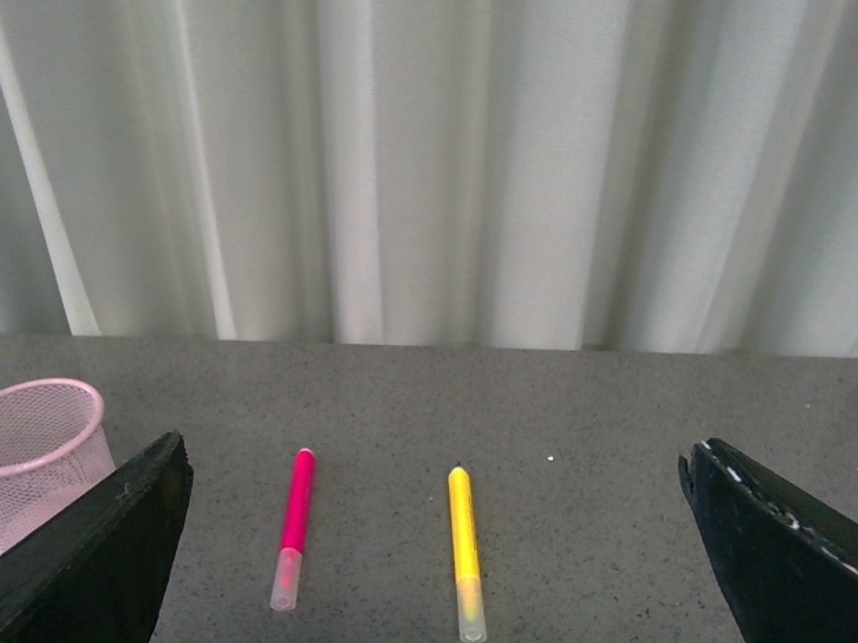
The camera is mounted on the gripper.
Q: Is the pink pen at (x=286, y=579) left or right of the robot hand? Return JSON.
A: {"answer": "left"}
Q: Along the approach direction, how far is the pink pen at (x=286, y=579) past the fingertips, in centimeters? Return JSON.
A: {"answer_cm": 18.4}
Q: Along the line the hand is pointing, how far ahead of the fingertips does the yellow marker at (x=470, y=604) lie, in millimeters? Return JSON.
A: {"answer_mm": 164}
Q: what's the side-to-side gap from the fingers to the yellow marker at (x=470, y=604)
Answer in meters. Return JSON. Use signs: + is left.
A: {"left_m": -0.048}
